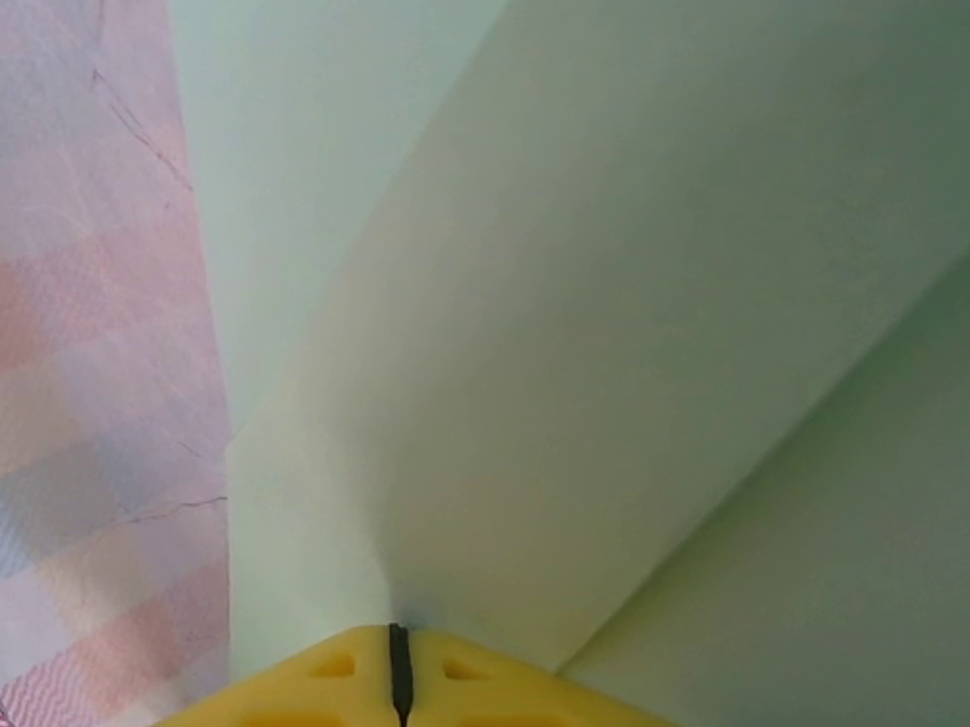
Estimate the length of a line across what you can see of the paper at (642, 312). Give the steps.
True span ≈ 3.5 cm
Edges: (410, 160), (801, 417)
Span in the image = √((801 - 410)² + (417 - 160)²) = 468 px
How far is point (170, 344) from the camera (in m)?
0.110
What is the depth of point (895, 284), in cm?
4.1
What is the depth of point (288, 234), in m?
0.079
